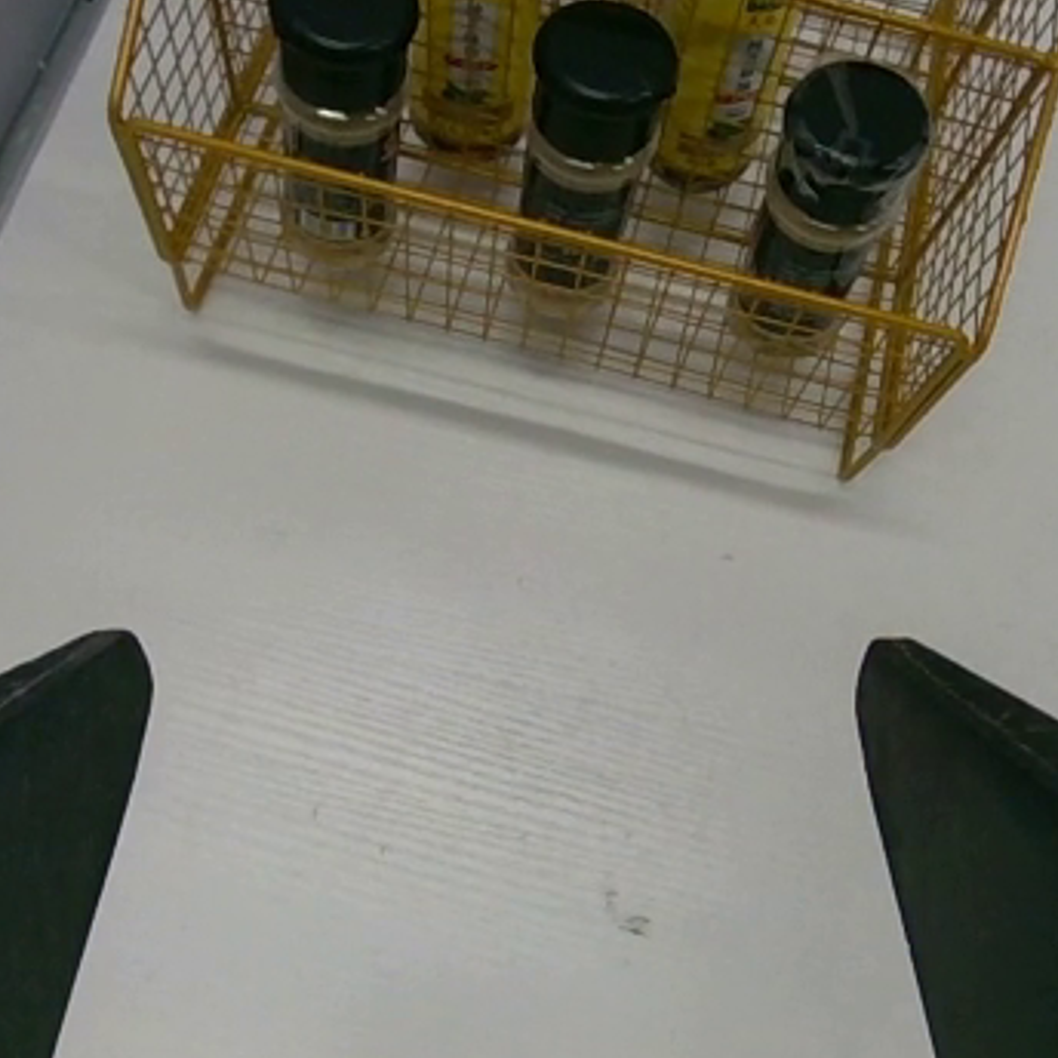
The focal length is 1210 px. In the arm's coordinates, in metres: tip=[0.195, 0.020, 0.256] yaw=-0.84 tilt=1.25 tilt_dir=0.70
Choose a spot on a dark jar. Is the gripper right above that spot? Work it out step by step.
Dark jar: pixel (346, 10)
Going straight down, the gripper lands at: (460, 853)
Gap right in the image ≈ -0.039 m
Gap up in the image ≈ 0.203 m
Image right, in the arm's axes = (cos(yaw), sin(yaw)) = (cos(-0.84), sin(-0.84)) = (0.667, -0.745)
Image up, in the arm's axes = (-sin(yaw), cos(yaw)) = (0.745, 0.667)
Move = gap right * image right + gap up * image up = -0.039 * (0.667, -0.745) + 0.203 * (0.745, 0.667) = (0.125, 0.164) m
Goal = tip + move = (0.195, 0.020) + (0.125, 0.164) = (0.320, 0.184) m
Length of the move = sqrt(0.125^2 + 0.164^2) = 0.206 m
Lined up (within 0.02 m)? 0.206 >= 0.02, so no
